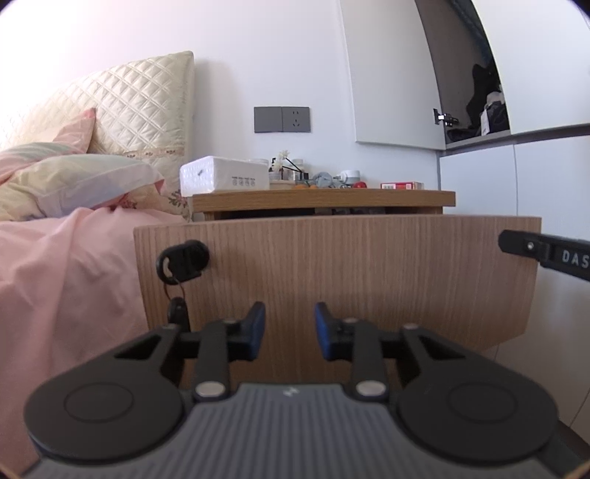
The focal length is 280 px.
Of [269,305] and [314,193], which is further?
[314,193]

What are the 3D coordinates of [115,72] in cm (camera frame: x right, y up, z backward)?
(-54.1, 52.4, -56.7)

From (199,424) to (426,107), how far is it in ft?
3.402

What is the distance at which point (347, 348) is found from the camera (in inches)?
3.86

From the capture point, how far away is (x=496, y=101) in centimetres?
63.6

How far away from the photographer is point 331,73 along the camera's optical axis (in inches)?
30.17

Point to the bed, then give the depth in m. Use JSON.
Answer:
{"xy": [66, 258], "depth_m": 0.178}

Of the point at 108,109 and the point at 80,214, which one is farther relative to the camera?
the point at 108,109

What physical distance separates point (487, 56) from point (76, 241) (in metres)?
1.448

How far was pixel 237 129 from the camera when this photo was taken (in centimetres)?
76.4

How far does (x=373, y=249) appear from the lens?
195 mm

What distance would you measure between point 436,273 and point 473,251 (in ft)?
0.144

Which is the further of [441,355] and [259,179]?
[259,179]

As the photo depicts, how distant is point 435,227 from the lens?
0.196 m

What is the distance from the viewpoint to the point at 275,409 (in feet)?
0.175

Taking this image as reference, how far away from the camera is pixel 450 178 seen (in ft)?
2.626

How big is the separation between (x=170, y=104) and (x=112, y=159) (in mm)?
310

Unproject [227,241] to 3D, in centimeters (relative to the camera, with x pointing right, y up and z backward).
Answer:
(-4.6, 0.2, -18.5)

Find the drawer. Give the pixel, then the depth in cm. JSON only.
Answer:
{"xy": [368, 272], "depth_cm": 19.7}
